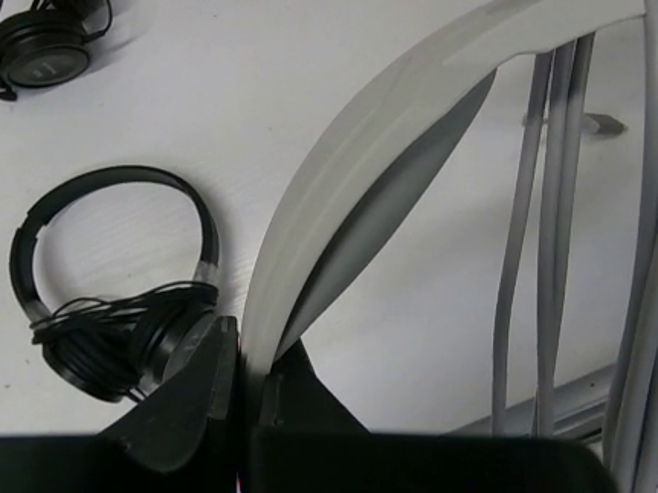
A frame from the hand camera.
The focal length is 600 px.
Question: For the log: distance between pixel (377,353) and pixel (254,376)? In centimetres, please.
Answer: 34.2 centimetres.

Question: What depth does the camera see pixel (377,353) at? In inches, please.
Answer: 17.4 inches.

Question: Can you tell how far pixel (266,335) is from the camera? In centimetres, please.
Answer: 10.6 centimetres.

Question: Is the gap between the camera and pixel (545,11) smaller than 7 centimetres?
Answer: No.

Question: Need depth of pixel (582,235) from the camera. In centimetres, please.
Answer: 44.2 centimetres.

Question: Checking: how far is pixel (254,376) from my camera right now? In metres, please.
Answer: 0.108 metres.

